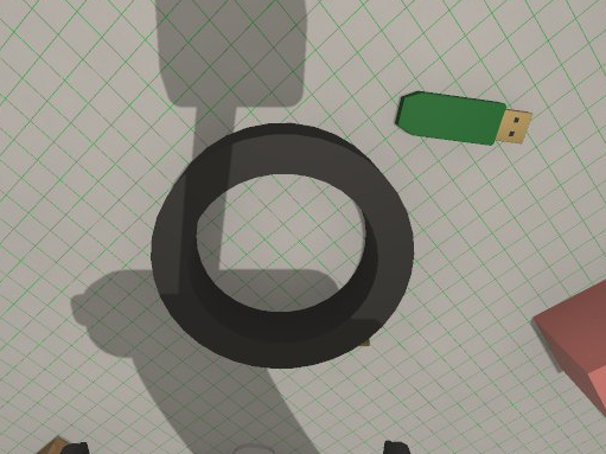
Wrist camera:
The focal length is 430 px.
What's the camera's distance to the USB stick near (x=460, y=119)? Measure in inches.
6.7 in
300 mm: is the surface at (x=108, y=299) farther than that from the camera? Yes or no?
no
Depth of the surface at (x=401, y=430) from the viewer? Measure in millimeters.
243 mm
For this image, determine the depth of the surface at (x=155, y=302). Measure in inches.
7.8 in
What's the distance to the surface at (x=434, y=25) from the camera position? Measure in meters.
0.162 m
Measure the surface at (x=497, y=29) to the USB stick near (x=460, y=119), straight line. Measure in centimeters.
3.4 cm
